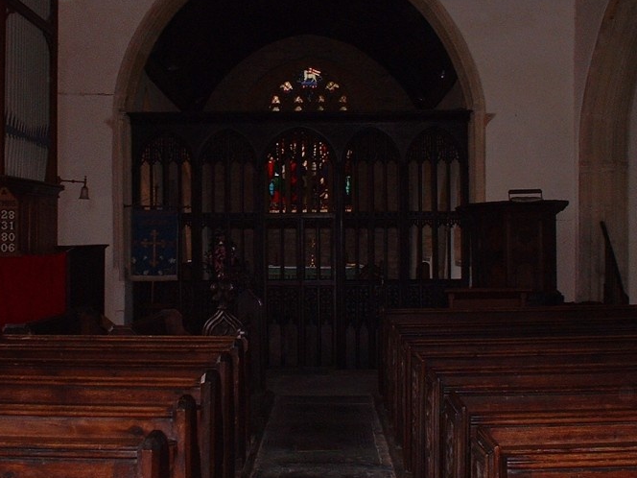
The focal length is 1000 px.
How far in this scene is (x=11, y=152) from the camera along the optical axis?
7.91 metres

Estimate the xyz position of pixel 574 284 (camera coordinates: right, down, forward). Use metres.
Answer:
(2.49, 0.44, 9.97)

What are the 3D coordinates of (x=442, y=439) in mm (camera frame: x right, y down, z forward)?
(418, 675, 3429)

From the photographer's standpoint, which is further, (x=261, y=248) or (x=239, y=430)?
(x=261, y=248)

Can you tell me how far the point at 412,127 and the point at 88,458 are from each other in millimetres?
8289

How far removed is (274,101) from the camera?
18.4 metres

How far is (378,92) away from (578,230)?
8872mm

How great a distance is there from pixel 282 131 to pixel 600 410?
753 cm

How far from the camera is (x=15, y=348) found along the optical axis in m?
4.54

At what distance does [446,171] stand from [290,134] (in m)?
1.65

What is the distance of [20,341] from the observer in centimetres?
503

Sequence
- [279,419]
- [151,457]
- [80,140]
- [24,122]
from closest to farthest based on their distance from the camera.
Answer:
[151,457]
[279,419]
[24,122]
[80,140]

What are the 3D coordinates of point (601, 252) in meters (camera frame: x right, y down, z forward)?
(2.72, 0.13, 9.82)

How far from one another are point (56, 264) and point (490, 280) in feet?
12.7

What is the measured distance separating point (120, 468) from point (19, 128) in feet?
20.8

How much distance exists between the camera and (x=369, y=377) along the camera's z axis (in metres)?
9.31

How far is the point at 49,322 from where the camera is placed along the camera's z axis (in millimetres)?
6166

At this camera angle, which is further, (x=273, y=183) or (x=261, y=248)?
(x=273, y=183)

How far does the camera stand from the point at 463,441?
2.83 metres

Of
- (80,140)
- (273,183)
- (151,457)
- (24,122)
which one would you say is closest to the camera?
(151,457)

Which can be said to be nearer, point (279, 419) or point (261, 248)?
point (279, 419)

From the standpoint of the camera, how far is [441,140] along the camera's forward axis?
34.1ft

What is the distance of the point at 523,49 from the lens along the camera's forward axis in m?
10.2
